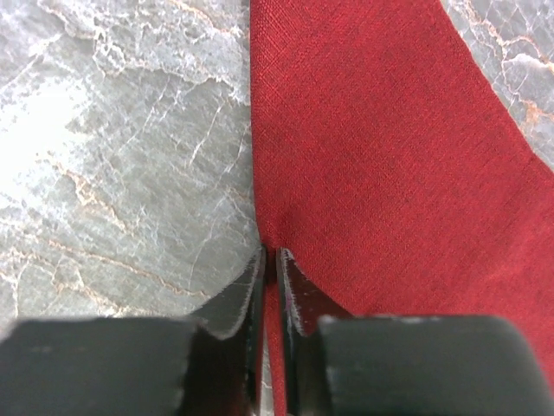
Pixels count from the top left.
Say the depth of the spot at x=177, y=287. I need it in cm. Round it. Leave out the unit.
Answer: 14
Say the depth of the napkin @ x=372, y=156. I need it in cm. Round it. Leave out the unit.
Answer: 16
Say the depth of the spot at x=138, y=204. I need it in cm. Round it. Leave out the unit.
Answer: 13
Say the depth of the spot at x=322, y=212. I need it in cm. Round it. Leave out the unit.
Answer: 16
